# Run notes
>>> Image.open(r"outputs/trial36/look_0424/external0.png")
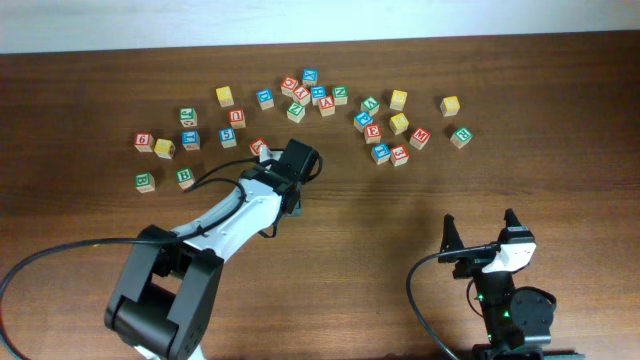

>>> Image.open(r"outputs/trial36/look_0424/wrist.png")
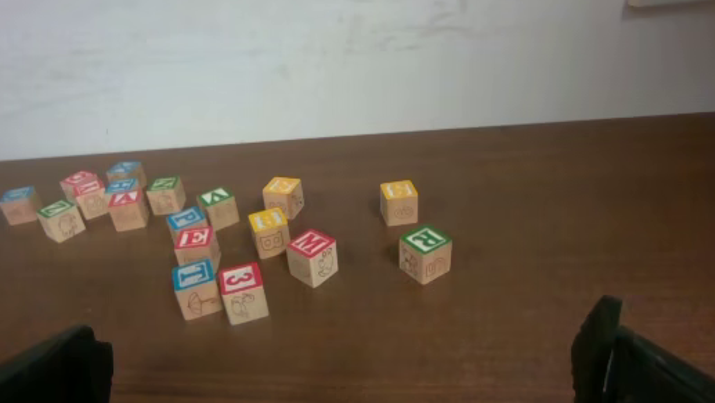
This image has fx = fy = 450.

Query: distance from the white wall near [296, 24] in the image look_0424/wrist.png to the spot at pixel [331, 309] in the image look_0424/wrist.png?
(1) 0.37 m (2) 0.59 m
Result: 1
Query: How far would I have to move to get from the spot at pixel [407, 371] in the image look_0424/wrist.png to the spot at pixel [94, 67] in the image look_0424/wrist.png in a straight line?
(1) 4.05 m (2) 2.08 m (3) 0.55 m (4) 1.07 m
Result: 3
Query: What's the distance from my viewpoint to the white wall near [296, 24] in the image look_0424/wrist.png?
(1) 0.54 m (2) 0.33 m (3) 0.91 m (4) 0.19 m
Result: 1
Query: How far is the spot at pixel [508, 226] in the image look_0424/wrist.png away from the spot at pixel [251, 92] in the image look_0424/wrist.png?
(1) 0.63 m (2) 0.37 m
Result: 2
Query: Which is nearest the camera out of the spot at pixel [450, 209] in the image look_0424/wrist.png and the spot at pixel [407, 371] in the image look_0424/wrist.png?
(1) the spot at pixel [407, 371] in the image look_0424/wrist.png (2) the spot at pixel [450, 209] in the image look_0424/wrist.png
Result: 1
